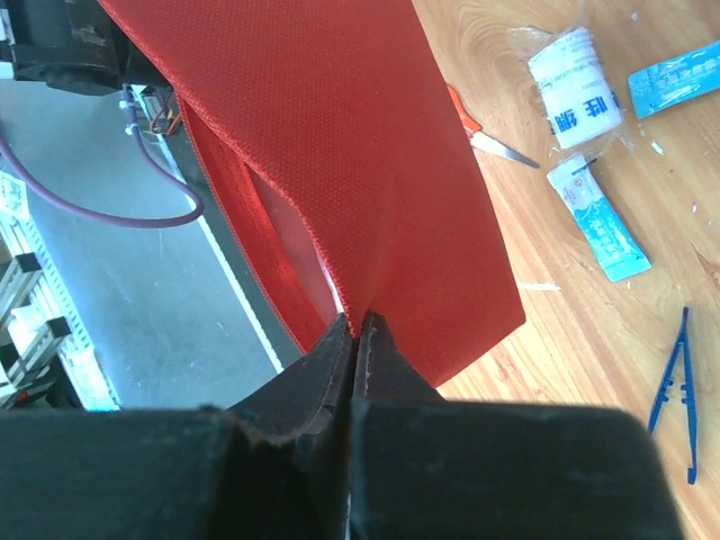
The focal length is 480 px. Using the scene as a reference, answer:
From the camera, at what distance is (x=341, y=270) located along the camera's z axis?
0.382 feet

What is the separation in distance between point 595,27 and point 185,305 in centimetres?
46.7

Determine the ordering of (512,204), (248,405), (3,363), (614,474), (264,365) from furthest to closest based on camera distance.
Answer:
(3,363), (264,365), (512,204), (248,405), (614,474)

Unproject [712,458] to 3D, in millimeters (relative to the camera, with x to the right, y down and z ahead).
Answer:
(206, 110, 273)

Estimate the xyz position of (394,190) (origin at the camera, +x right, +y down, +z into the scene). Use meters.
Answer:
(0.010, -0.023, 0.141)

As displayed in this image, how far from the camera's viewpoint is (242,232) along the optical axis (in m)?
0.188

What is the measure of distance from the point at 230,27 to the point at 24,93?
28.00 inches

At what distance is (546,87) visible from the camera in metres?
0.253

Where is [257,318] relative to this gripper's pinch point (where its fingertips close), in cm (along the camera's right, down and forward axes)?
(-9.8, 3.1, 32.5)

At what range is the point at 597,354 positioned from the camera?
29.8 centimetres

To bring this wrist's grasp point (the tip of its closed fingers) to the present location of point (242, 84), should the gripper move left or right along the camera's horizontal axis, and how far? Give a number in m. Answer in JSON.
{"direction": "left", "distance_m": 0.026}

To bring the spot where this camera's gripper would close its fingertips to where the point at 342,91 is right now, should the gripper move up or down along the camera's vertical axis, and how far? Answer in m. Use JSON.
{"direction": "up", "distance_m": 0.066}

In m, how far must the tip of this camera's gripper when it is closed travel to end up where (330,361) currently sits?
0.047

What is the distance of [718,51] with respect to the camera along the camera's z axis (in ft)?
0.749

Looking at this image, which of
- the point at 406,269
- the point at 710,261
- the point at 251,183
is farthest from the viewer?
the point at 710,261

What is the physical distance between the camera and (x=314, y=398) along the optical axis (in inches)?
3.28

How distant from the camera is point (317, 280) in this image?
0.196 m

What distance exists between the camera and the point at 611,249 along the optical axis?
0.276 m

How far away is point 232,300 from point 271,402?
428mm

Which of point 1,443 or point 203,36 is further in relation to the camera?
point 203,36

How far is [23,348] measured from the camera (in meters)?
0.827

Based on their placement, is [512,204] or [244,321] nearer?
[512,204]

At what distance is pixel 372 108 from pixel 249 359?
15.82 inches

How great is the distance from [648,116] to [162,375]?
22.68 inches

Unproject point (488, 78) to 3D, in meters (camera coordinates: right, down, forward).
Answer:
(0.081, -0.121, 0.300)

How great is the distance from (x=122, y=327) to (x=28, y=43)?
0.399 m
